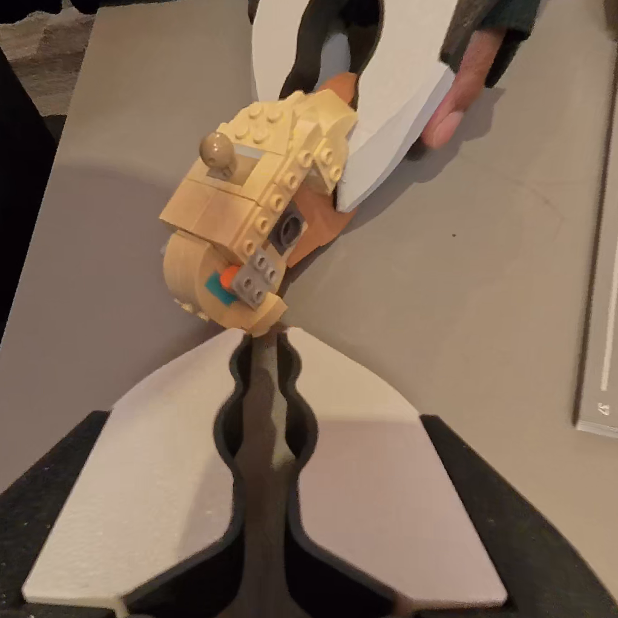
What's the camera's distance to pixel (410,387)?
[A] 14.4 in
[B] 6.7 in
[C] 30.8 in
B

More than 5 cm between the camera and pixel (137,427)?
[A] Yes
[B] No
A

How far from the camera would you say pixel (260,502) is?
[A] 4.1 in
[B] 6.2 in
B

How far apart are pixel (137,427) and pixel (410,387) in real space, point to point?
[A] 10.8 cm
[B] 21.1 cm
A

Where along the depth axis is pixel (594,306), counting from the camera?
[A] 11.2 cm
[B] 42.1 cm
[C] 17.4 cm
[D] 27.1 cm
C

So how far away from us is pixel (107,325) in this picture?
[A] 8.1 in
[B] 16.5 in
A

